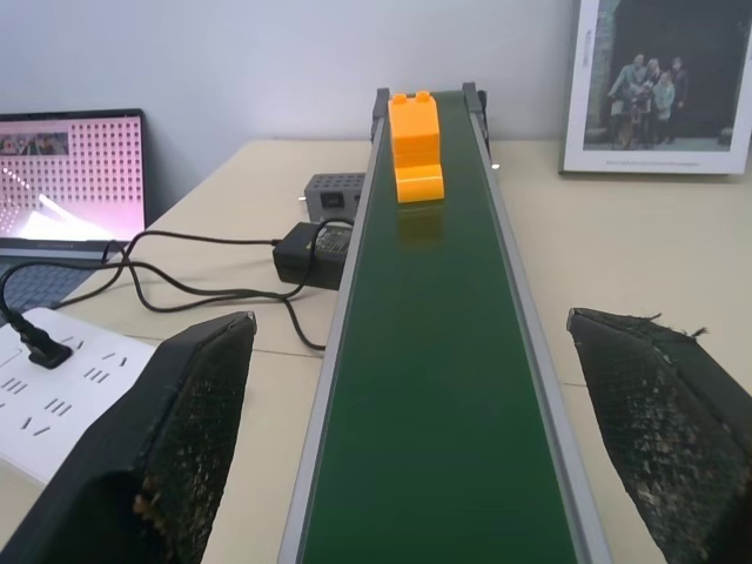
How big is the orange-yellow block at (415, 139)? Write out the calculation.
Physical size ≈ 7.9 cm
Endpoints: (411, 97), (421, 200)
Size in pixels = √((421 - 411)² + (200 - 97)²) = 103 px
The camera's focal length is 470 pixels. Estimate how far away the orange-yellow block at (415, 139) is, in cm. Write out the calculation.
Depth = focal length · physical size / size in pixels = 470 · 7.9 / 103 = 36.0 cm
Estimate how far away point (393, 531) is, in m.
0.147
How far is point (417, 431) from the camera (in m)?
0.177
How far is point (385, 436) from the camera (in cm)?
17.7
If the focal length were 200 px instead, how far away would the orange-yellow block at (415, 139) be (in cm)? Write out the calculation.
Depth = focal length · physical size / size in pixels = 200 · 7.9 / 103 = 15.3 cm
